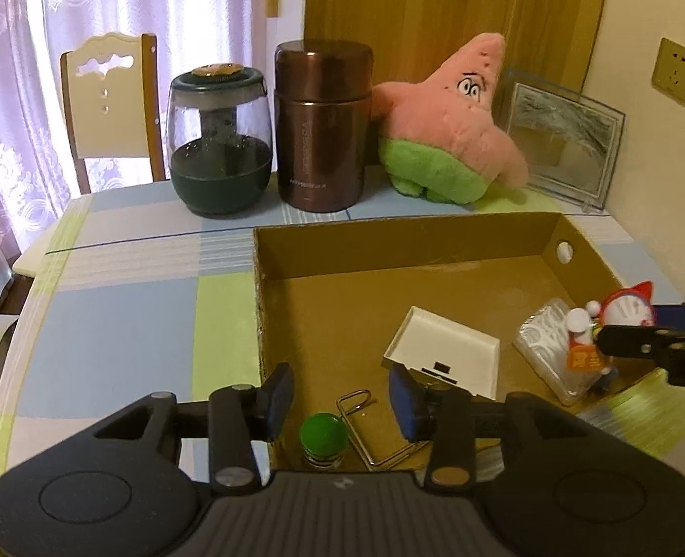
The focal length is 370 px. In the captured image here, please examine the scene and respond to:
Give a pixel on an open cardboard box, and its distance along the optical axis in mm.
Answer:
(403,244), 351 mm

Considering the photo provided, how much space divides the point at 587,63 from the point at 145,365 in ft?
2.56

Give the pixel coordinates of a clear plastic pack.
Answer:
(546, 333)

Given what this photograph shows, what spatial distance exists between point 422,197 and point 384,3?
0.876ft

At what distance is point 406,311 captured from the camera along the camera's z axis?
33.3 cm

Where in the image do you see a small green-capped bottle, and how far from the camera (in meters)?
[322, 430], 0.215 meters

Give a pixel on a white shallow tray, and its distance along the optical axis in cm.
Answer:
(447, 348), 30.1 cm

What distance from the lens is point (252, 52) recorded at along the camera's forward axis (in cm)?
107.5

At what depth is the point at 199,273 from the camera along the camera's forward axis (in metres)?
0.35

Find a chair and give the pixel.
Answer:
[106, 101]

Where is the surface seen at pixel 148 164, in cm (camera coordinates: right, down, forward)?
(-64.8, -38.2, 107.1)

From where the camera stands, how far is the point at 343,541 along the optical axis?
45 mm

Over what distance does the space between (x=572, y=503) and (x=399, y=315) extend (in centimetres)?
28.4

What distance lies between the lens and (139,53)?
28.83 inches

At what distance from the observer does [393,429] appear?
0.824ft

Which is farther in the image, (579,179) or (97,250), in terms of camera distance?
(579,179)

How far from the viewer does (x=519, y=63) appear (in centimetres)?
45.5

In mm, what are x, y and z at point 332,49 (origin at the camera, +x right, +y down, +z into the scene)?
(-11, -241, 335)

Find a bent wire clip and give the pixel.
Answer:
[356,437]

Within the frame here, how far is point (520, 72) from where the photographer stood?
0.45 metres

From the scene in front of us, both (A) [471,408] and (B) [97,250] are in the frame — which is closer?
(A) [471,408]

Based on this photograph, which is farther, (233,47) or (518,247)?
(233,47)

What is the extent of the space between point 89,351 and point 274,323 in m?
0.17
